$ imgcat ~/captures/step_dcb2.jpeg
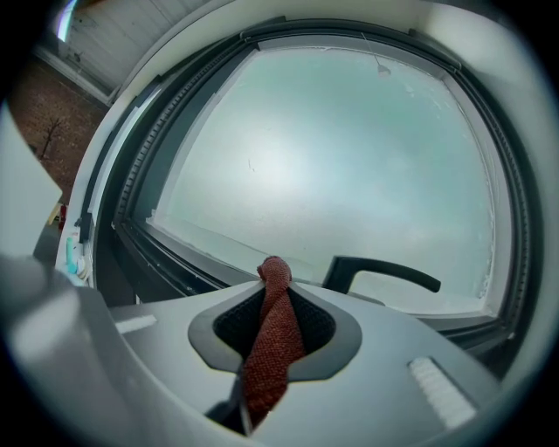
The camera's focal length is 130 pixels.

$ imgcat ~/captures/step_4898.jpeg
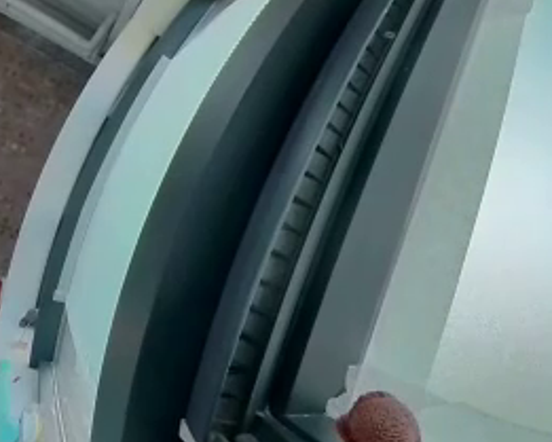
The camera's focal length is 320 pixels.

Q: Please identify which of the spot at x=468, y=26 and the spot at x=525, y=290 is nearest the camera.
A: the spot at x=525, y=290
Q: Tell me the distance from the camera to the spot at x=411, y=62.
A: 193 millimeters
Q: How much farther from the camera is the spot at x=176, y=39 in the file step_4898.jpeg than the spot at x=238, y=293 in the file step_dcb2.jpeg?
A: 1813 millimeters
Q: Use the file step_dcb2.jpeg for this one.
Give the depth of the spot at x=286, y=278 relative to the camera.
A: 97 millimeters
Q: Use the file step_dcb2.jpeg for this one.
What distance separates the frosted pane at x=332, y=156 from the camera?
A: 174 millimeters
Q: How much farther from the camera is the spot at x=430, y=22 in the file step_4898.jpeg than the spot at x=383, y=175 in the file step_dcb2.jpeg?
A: 46 millimeters
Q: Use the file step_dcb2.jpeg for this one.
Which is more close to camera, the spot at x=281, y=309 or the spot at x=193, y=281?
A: the spot at x=281, y=309
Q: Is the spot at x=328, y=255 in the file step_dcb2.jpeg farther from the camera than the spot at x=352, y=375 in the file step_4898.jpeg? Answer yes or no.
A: no
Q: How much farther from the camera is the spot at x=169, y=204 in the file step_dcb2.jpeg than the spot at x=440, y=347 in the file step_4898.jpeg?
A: 88 millimeters
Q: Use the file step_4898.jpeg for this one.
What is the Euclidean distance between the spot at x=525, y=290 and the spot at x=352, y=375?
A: 117 millimeters
